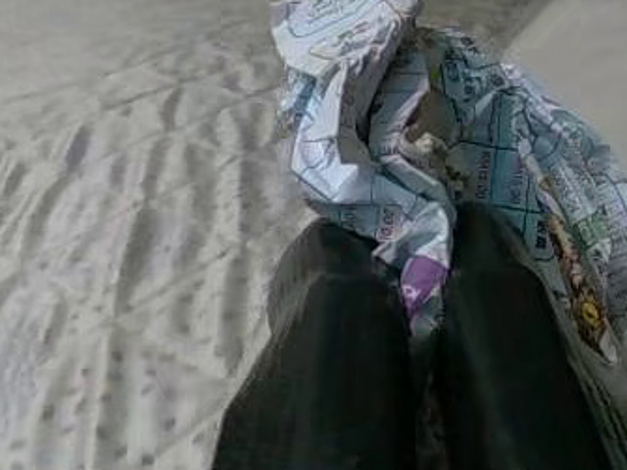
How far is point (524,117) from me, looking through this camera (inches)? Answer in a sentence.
From the viewpoint of this photo, point (524,117) is 4.4 in away.
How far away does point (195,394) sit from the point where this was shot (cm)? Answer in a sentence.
The depth of point (195,394) is 38.4 cm.
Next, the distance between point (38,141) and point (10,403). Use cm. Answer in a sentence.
Measured point to point, point (38,141) and point (10,403) are 34.2 cm apart.
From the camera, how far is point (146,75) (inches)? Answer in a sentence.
The estimated depth of point (146,75) from the camera is 31.4 in.
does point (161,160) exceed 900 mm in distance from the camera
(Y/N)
N.
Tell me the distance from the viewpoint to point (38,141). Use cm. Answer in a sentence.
The camera is separated from point (38,141) by 67.5 cm.
